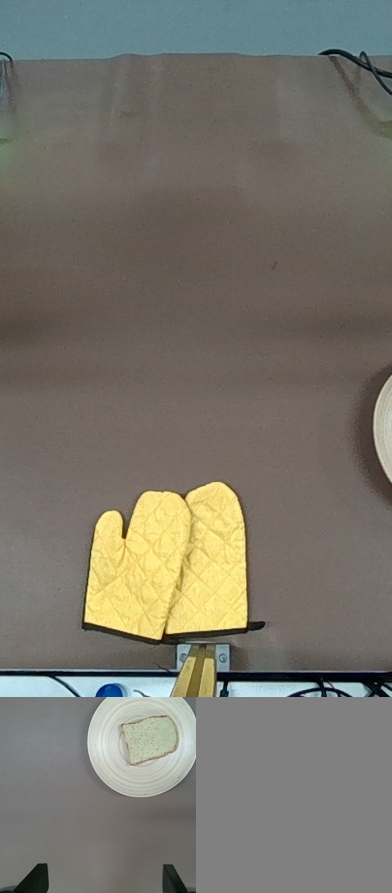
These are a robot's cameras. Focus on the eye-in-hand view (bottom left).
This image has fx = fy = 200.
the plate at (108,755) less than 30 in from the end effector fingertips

yes

